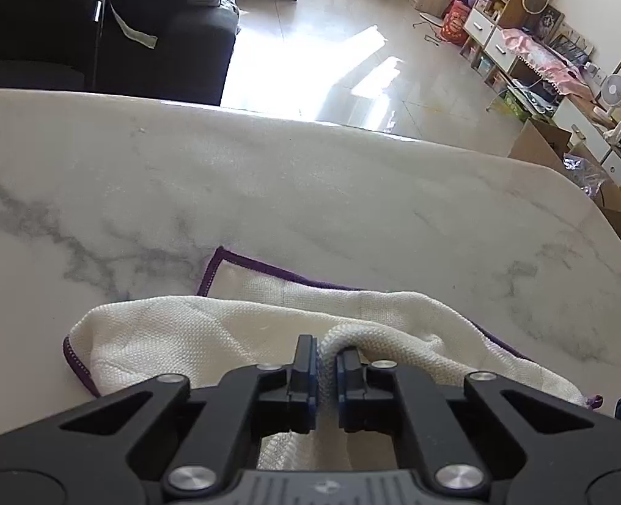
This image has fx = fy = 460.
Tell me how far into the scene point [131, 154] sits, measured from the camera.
approx. 30.3 centimeters
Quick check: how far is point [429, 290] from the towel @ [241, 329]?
approx. 14.9 centimeters
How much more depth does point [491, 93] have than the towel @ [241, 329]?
approx. 264.5 centimeters
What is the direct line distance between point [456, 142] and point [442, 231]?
approx. 198.6 centimeters
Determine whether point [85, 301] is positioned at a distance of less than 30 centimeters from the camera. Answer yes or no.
yes
